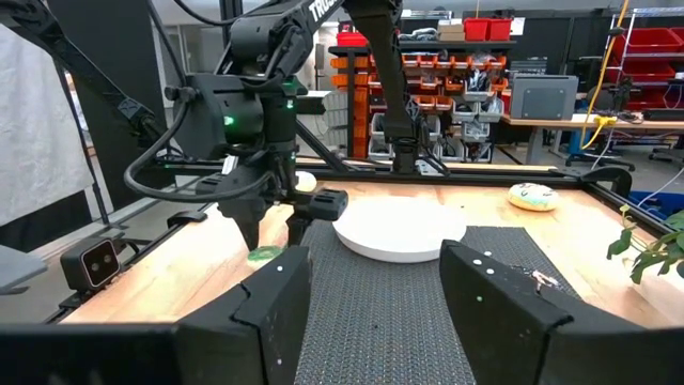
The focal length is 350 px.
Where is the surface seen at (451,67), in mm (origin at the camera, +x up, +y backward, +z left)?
(873, -2384, -743)

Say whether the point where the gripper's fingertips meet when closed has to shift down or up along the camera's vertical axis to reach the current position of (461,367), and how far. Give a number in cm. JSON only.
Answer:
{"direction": "down", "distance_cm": 12.7}

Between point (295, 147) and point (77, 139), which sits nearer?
point (295, 147)

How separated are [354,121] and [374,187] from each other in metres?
2.052

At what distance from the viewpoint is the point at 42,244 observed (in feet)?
6.508

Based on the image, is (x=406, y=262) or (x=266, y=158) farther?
(x=406, y=262)

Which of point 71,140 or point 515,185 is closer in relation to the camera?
point 515,185

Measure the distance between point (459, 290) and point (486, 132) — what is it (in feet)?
7.770

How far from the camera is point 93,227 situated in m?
2.256

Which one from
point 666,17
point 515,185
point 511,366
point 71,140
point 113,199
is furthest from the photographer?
point 666,17

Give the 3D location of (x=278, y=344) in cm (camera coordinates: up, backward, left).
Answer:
(-3.0, -6.9, 1.3)

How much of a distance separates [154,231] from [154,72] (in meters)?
1.227

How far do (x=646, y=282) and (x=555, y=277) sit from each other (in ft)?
0.337

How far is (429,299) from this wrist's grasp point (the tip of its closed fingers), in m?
0.297

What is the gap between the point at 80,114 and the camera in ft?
6.897

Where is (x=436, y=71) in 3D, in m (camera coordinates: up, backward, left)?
(0.867, -2.431, -0.652)

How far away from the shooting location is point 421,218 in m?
0.540

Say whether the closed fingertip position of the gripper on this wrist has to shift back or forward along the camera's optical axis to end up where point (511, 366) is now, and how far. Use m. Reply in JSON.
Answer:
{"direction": "back", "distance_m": 0.040}

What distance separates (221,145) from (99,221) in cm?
251.3

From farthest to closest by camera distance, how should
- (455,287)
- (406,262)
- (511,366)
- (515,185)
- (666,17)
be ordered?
(666,17)
(515,185)
(406,262)
(455,287)
(511,366)

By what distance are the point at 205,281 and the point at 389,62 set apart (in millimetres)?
446

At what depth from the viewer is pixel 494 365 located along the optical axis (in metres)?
0.076

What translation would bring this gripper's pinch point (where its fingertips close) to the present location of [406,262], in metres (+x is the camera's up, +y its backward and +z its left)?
(-0.068, -0.339, -0.071)

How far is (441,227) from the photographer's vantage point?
1.670 feet

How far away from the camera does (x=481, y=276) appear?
8.0cm

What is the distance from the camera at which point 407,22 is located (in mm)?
2662

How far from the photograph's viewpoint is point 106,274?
399 mm
